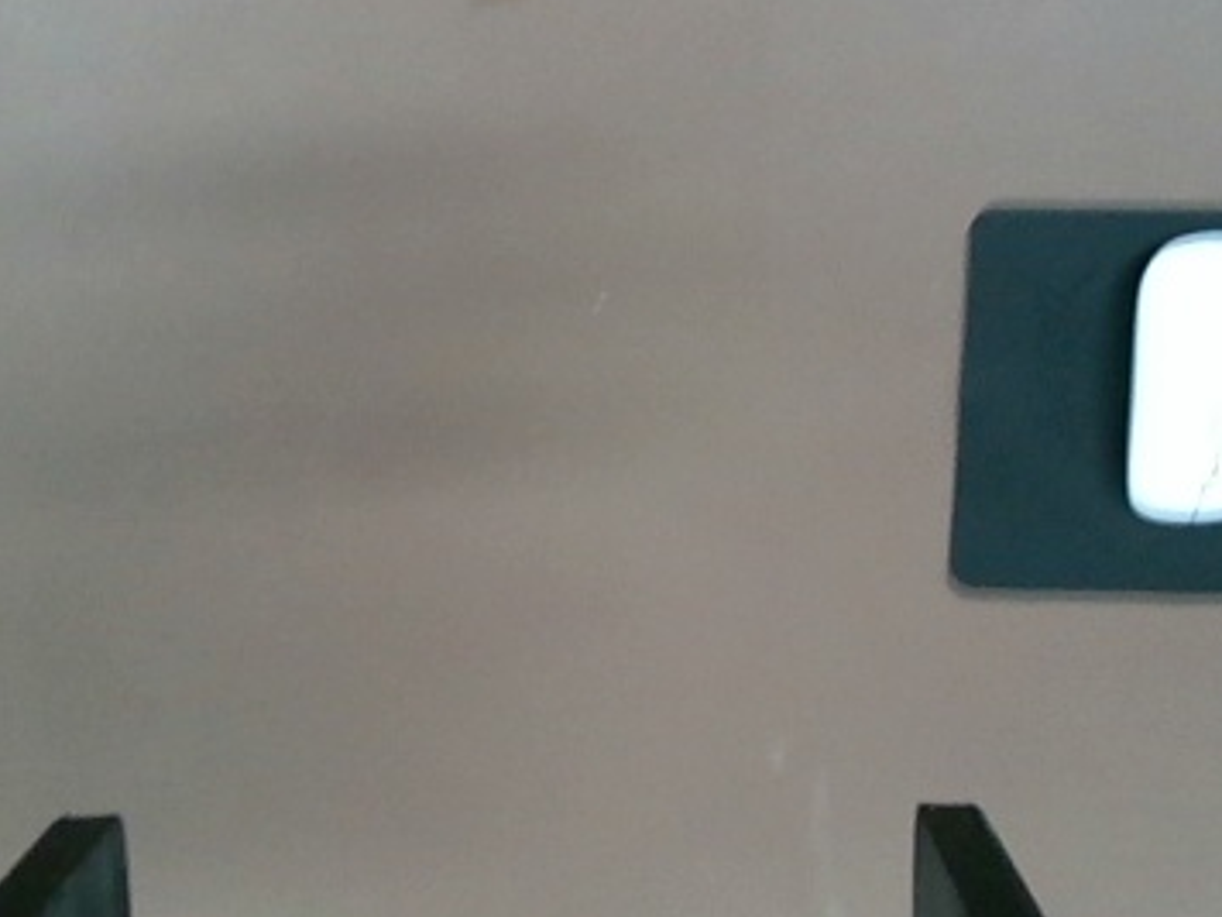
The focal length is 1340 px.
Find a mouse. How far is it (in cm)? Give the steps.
Location: (1209, 379)
Endpoints: (1207, 522), (1220, 230)
Size in pixels = √((1220 - 1207)² + (522 - 230)²) = 292 px
Actual size ≈ 11.6 cm
Distance from the camera = focal length × actual size / size in pixels = 1340 × 11.6 / 292 = 53.2 cm
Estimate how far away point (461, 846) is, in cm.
60.6
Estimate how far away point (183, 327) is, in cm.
54.4
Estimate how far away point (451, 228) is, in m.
0.523
